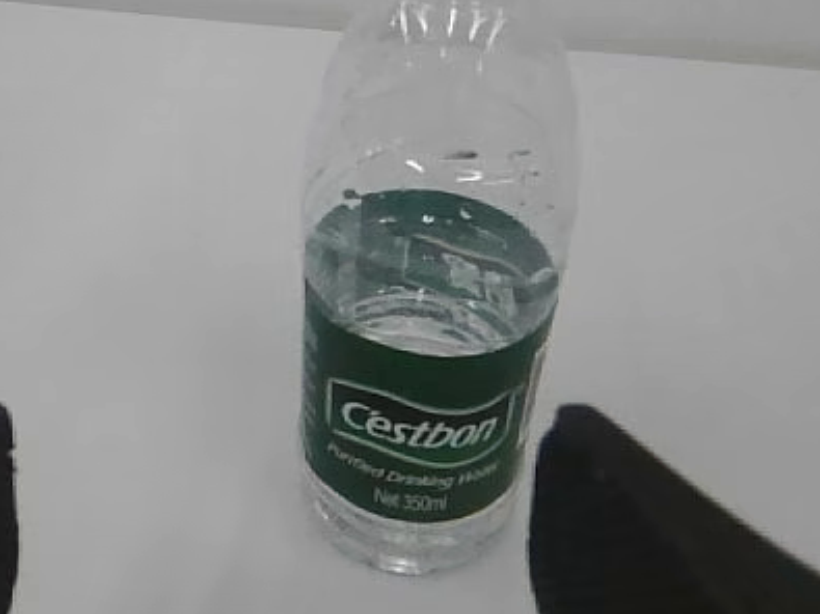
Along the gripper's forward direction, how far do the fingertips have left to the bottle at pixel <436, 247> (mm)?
approximately 80 millimetres
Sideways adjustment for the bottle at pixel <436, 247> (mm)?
right: 35 millimetres
